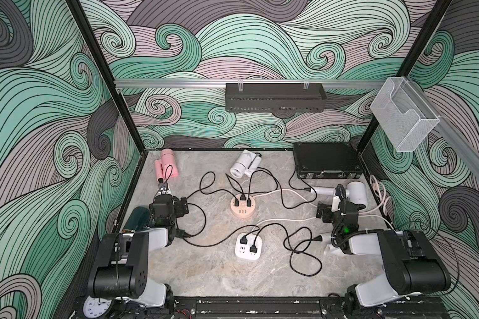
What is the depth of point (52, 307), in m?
0.680
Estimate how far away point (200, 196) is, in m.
1.047
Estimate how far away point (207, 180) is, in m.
1.108
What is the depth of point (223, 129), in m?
1.187
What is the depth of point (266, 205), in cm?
101.6
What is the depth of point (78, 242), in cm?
79.6
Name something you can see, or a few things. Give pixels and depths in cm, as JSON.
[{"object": "black cable of folded dryer", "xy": [243, 197], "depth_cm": 99.0}, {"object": "black cable of front dryer", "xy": [320, 238], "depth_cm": 89.1}, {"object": "black base rail", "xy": [187, 311], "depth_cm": 74.1}]
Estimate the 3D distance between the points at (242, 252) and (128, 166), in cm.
71.6
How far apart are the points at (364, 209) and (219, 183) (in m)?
0.651
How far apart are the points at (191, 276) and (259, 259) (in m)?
0.253
